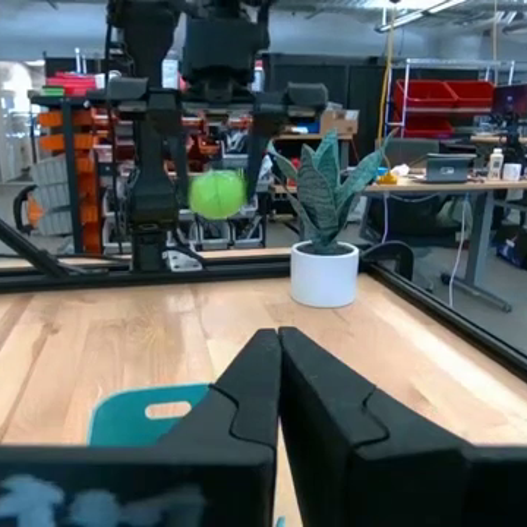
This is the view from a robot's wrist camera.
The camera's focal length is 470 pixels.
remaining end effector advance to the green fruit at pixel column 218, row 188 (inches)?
about 12in
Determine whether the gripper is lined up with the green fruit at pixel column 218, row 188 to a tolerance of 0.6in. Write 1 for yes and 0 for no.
0
